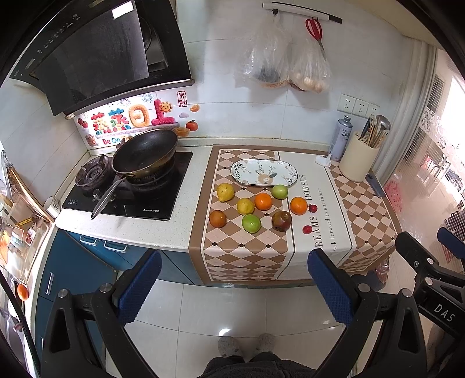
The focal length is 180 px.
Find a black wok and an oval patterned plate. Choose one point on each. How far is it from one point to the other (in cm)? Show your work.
Black wok: at (146, 152), depth: about 73.9 cm
Oval patterned plate: at (246, 171), depth: about 73.9 cm
Offset in the image plane: about 47.1 cm
Depth offset = 73.9 - 73.9 = 0.0 cm
Total distance = sqrt(offset in the image plane^2 + depth offset^2) = sqrt(47.1^2 + 0.0^2) = 47.1 cm
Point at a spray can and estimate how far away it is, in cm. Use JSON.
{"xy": [344, 126], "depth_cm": 66.1}
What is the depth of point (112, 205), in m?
0.63
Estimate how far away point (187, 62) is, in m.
0.49
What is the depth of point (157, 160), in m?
0.57
